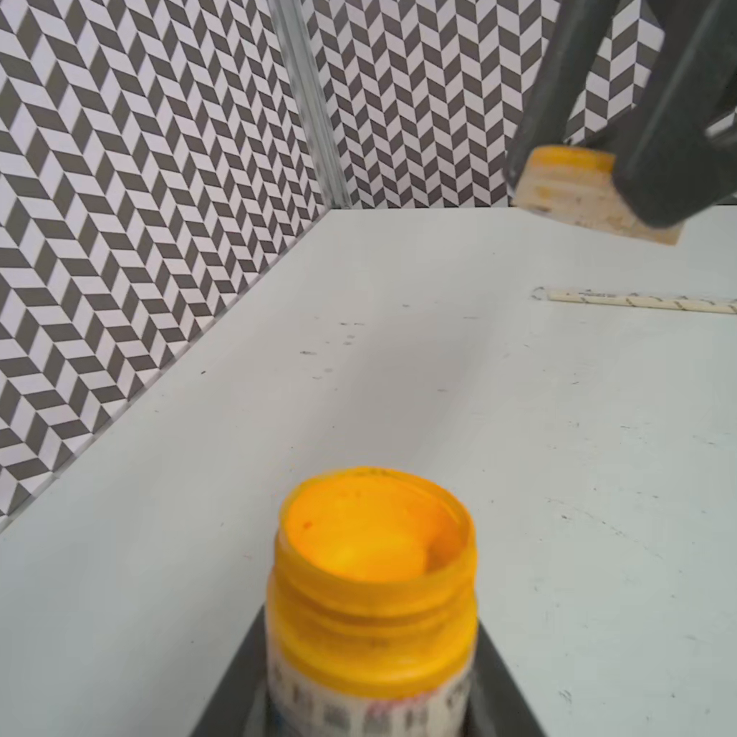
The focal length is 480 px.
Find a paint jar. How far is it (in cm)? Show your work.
Location: (364, 538)
Endpoints: (266, 602), (475, 602)
Apparent size = 475 - 266 = 209 px
Real size ~ 3.2 cm
Depth = focal length * real size / apparent size = 480 * 3.2 / 209 = 7.3 cm
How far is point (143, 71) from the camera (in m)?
0.493
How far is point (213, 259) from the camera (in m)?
0.605
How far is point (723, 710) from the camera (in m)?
0.215
